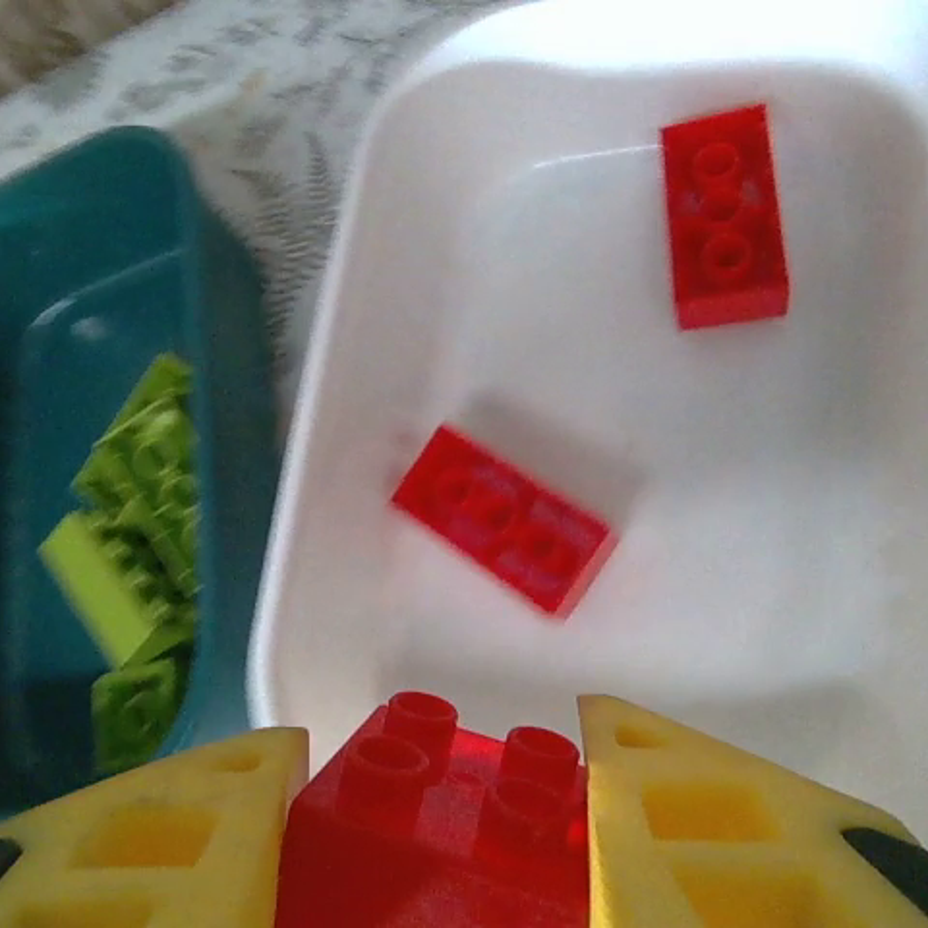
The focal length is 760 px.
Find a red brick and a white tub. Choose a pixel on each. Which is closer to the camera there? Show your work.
Red brick: pixel (449, 772), depth ≈ 7.8 cm
White tub: pixel (818, 503), depth ≈ 21.3 cm
Compare the depths: 7.8 < 21.3
Closer to the camera: red brick
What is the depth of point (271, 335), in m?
0.309
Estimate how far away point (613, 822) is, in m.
0.064
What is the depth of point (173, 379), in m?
0.293
